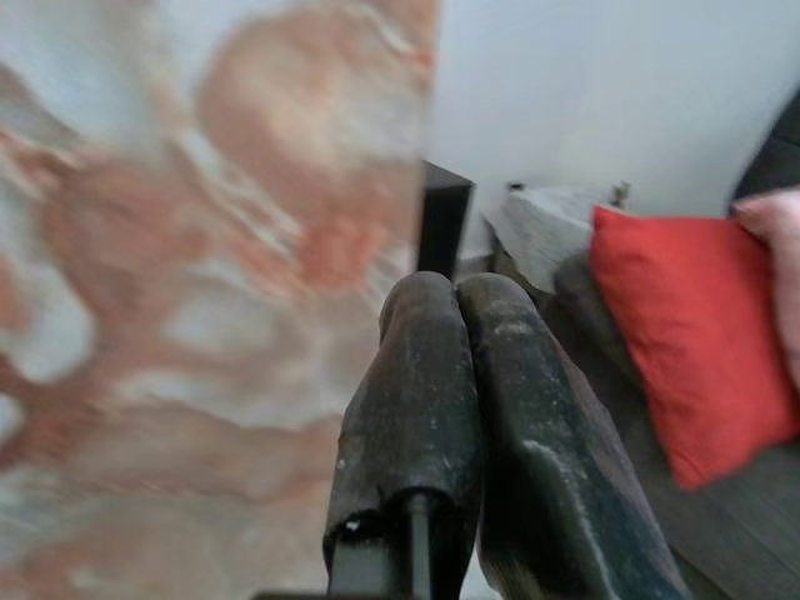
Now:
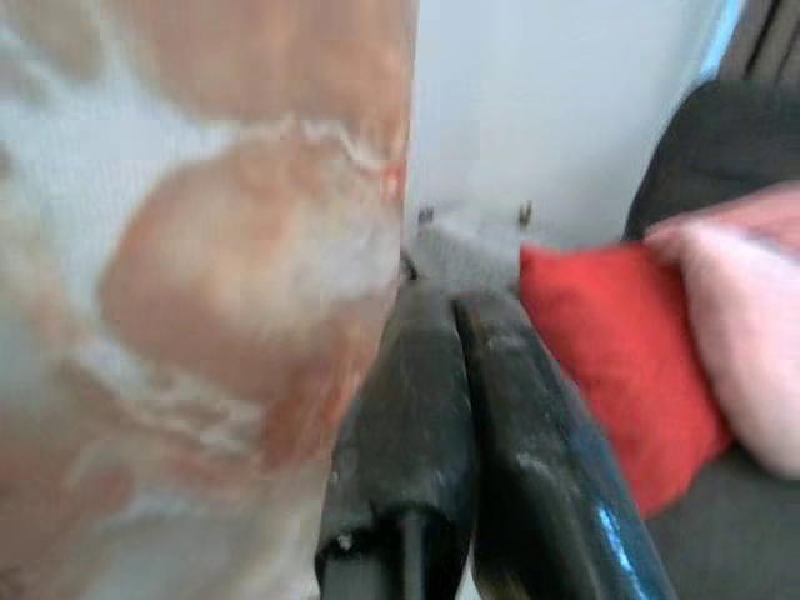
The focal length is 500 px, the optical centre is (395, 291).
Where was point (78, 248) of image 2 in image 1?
[185, 59]
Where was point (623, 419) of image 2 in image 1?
[678, 382]
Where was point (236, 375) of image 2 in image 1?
[285, 192]
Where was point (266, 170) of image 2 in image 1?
[314, 34]
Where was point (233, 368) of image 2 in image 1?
[282, 184]
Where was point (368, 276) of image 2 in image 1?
[397, 146]
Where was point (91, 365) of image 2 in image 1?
[188, 146]
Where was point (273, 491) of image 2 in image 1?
[309, 303]
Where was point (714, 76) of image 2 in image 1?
out of view
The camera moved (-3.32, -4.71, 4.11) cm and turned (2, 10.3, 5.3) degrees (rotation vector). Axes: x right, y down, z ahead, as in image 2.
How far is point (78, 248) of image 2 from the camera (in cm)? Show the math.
Match in image 1: (185, 59)
Lens distortion: small
With the camera's turn undone = (185, 59) rotated by (-2, -10.3, -5.3) degrees = (51, 84)
Parallax in y = 84 − 248 = -164 px
Pixels from centre = 84 − 291 = -207 px
Depth = (focal length × move down − pixels from centre × move ahead) / parallax = (500 × (-4.71) − (-207) × 4.11) / (-164) = (-2355 − (-850.77)) / (-164) = -1504.23 / (-164) = 9.2 cm
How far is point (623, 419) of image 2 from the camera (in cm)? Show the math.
Match in image 1: (678, 382)
Lens distortion: small
With the camera's turn undone = (678, 382) rotated by (-2, -10.3, -5.3) degrees = (578, 371)
Parallax in y = 371 − 419 = -48 px
Pixels from centre = 371 − 291 = 80 px
Depth = (focal length × move down − pixels from centre × move ahead) / parallax = (500 × (-4.71) − 80 × 4.11) / (-48) = (-2355 − 328.8) / (-48) = -2683.8 / (-48) = 55.9 cm
